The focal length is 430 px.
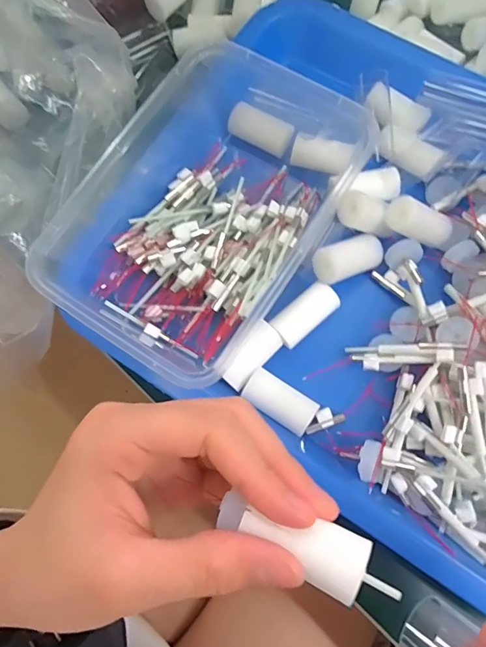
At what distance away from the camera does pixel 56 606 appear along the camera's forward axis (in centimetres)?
14.6

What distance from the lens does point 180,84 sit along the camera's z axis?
255 millimetres

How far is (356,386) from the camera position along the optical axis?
248mm

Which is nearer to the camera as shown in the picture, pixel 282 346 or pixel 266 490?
pixel 266 490

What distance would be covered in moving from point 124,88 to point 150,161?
0.164 ft

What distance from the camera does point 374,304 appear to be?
264mm

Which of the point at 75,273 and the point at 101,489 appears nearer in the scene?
the point at 101,489

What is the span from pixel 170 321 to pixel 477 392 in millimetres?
168

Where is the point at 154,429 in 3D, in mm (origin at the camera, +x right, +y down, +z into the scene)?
(-29, 35, 143)

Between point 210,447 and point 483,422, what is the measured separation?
0.509 feet

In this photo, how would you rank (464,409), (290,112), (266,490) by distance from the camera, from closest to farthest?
(266,490), (464,409), (290,112)

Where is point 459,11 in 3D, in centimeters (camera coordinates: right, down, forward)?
(16.3, -23.5, 32.5)

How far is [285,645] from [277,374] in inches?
11.01

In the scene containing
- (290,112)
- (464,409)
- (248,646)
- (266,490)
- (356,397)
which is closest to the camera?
(266,490)

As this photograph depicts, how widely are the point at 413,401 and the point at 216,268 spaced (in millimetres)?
131

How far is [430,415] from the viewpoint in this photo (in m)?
0.234

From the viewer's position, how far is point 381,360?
241mm

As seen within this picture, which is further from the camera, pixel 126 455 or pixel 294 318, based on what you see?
pixel 294 318

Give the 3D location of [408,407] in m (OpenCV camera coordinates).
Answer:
(0.088, 0.044, 0.229)

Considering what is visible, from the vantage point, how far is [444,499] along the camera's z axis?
0.720 ft

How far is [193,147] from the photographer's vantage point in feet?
0.900

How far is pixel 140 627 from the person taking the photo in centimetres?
36.7

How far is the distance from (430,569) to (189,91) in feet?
0.965
